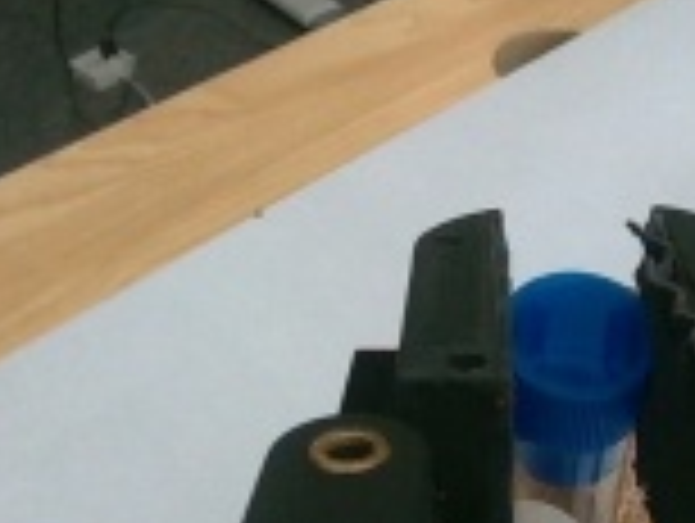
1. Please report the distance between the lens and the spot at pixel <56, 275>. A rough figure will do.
approx. 32 cm
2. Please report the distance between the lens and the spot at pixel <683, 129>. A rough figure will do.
approx. 32 cm
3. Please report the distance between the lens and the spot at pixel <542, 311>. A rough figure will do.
approx. 9 cm
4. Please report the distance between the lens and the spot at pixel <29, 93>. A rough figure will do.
approx. 150 cm
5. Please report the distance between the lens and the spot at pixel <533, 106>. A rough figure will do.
approx. 34 cm
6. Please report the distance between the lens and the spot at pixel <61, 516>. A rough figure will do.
approx. 23 cm
